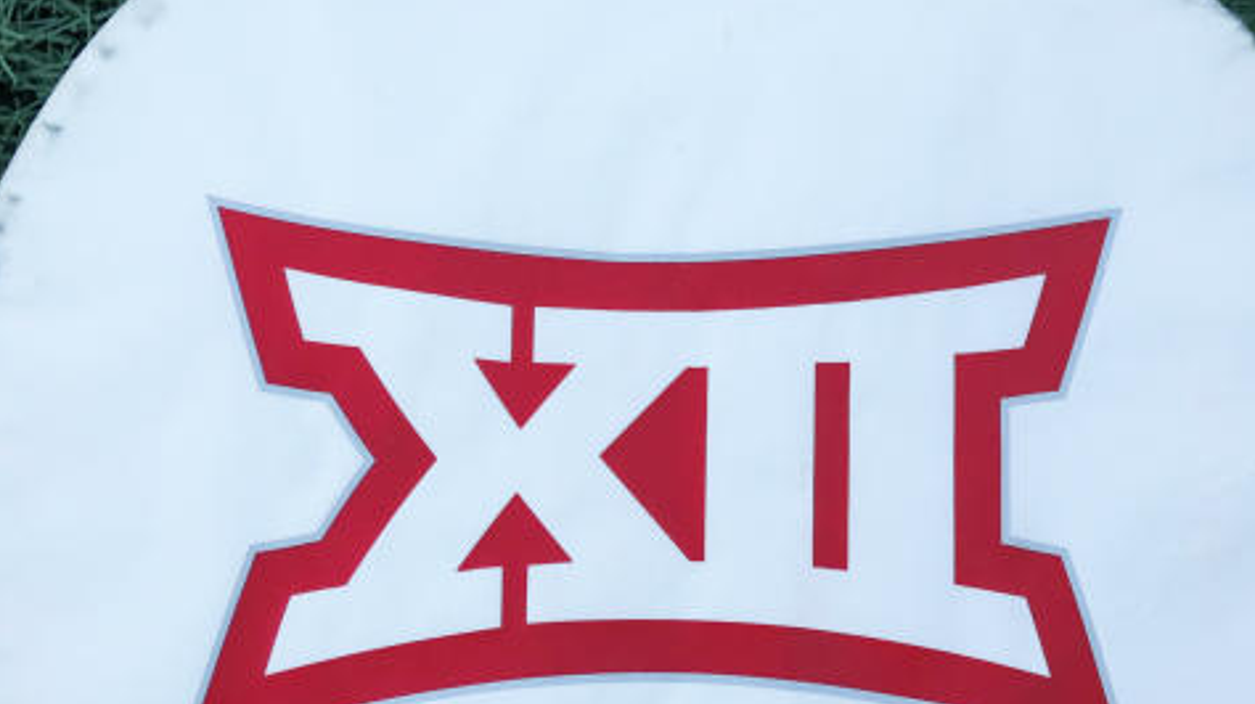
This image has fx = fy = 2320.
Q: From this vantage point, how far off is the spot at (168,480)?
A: 669 mm
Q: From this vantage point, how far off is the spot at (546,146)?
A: 677 mm
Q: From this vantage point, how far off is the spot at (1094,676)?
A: 642 mm
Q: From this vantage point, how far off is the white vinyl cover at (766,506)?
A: 648 mm
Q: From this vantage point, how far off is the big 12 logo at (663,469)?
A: 651 mm
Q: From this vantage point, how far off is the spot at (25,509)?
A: 673 mm
